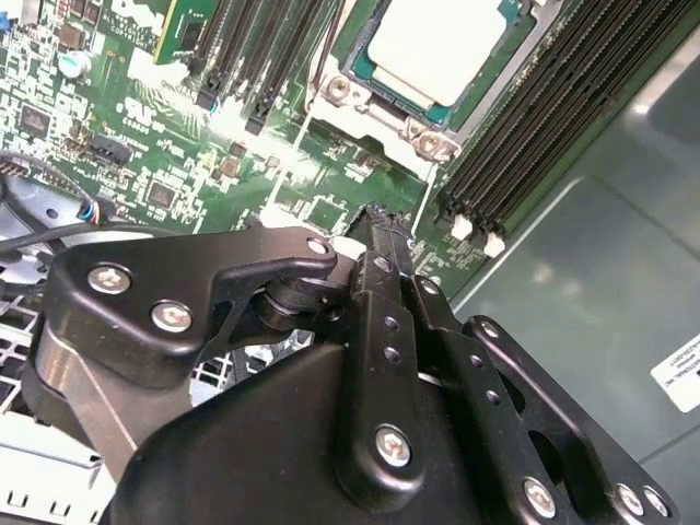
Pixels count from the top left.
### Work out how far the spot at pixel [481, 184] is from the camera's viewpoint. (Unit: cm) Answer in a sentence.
The spot at pixel [481, 184] has a depth from the camera of 20.6 centimetres.

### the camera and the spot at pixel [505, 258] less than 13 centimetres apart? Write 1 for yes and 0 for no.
0

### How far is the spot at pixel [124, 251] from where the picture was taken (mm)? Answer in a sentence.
The spot at pixel [124, 251] is at a depth of 78 millimetres.

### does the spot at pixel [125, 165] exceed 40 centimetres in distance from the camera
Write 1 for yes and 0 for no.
0

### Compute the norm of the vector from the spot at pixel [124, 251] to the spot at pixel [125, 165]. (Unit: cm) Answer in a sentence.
A straight line from the spot at pixel [124, 251] to the spot at pixel [125, 165] would be 14.2 centimetres long.

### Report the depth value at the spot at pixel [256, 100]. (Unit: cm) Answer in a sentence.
Measured from the camera, the spot at pixel [256, 100] is 17.5 centimetres away.

